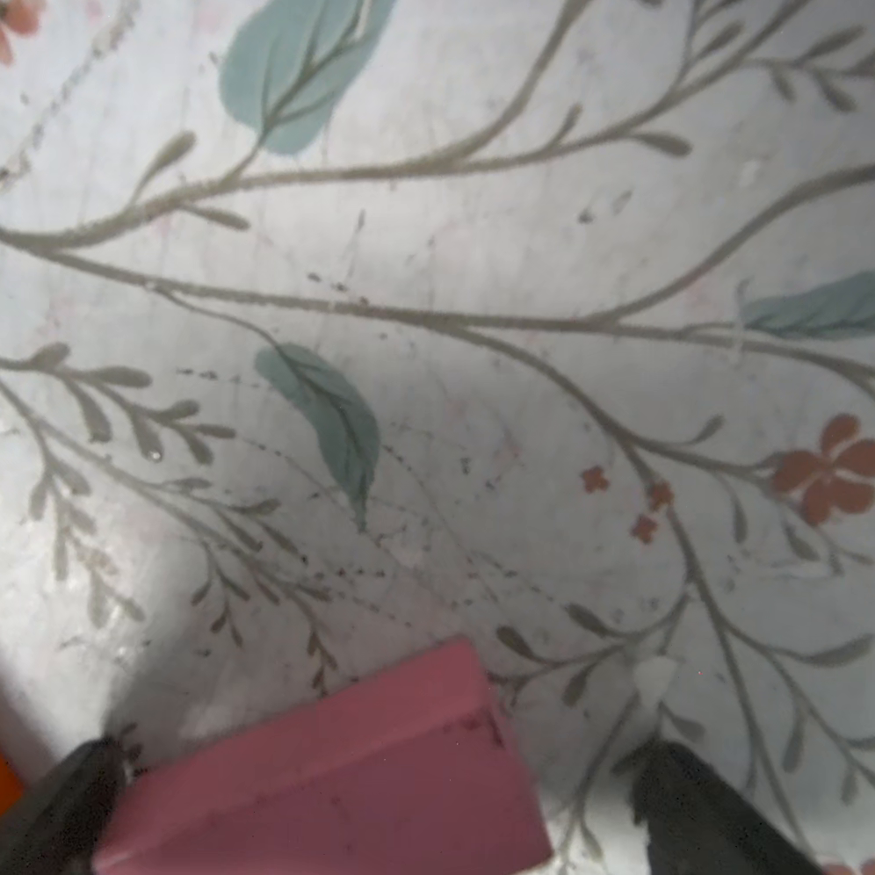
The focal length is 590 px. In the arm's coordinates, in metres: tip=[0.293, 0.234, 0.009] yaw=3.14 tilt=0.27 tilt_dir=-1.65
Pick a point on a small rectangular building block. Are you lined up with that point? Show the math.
Small rectangular building block: pixel (321, 799)
Where the gripper would land: (394, 777)
Error right in the picture ~ -0.010 m
Error up in the picture ~ 0.007 m (measured parallel to the ground, though from here the point appears below the landing spot)
Picture right, in the arm's axes = (cos(yaw), sin(yaw)) = (cos(3.14), sin(3.14)) = (-1.000, 0.002)
Picture up, in the arm's axes = (-sin(yaw), cos(yaw)) = (-0.002, -1.000)
Move = error right * picture right + error up * picture up = -0.010 * (-1.000, 0.002) + 0.007 * (-0.002, -1.000) = (0.010, -0.007) m
New position = tip + move = (0.293, 0.234) + (0.010, -0.007) = (0.303, 0.227) m
Distance to move = sqrt(0.010**2 + (-0.007)**2) = 0.012 m
Lined up (within 0.02 m)? 0.012 < 0.02, so yes
